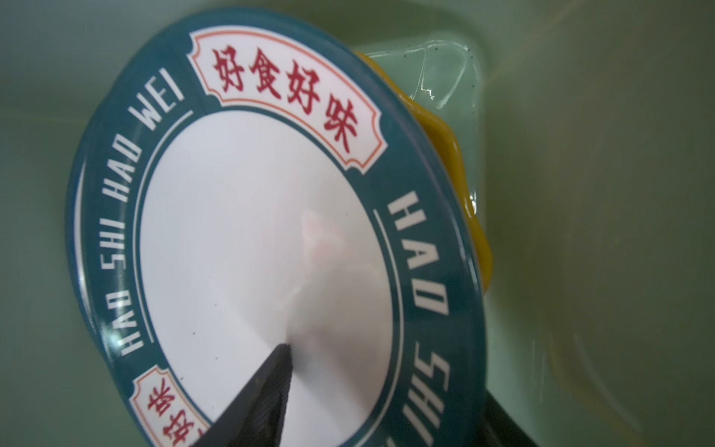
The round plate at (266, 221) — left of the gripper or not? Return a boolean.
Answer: true
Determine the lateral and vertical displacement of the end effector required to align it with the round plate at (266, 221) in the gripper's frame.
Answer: left by 3.4 centimeters and up by 4.4 centimeters
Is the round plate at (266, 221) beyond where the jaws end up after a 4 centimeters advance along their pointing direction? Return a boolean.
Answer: false
